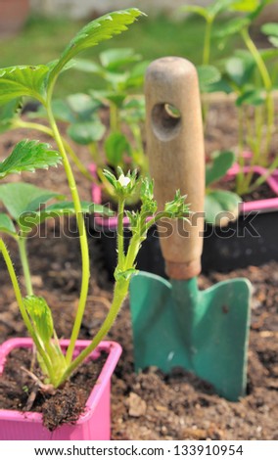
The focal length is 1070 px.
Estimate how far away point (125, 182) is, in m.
0.52
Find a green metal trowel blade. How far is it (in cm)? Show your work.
Position in the image: (193, 329)
Opposite edges: (130, 294), (246, 359)
Size in pixels = sqrt((246 - 130)**2 + (359 - 294)**2) = 133 px
Actual size ~ 8.3 cm
Depth = focal length * actual size / size in pixels = 1070 * 8.3 / 133 = 66.8 cm
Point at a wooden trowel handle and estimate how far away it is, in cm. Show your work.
Position in the image: (176, 159)
Opposite edges: (168, 57), (184, 278)
Size in pixels = sqrt((184 - 168)**2 + (278 - 57)**2) = 222 px
Actual size ~ 12.4 cm
Depth = focal length * actual size / size in pixels = 1070 * 12.4 / 222 = 59.8 cm
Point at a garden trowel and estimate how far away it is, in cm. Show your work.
Position in the image: (180, 298)
Opposite edges: (165, 60), (221, 394)
Size in pixels = sqrt((221 - 165)**2 + (394 - 60)**2) = 339 px
Actual size ~ 20.8 cm
Depth = focal length * actual size / size in pixels = 1070 * 20.8 / 339 = 65.7 cm
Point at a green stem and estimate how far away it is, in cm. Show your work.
Position in the image: (80, 236)
Opposite edges: (49, 101), (70, 359)
Size in pixels = sqrt((70 - 49)**2 + (359 - 101)**2) = 259 px
Actual size ~ 13.7 cm
Depth = focal length * actual size / size in pixels = 1070 * 13.7 / 259 = 56.6 cm
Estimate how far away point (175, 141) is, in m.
0.59
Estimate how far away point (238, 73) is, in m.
0.75
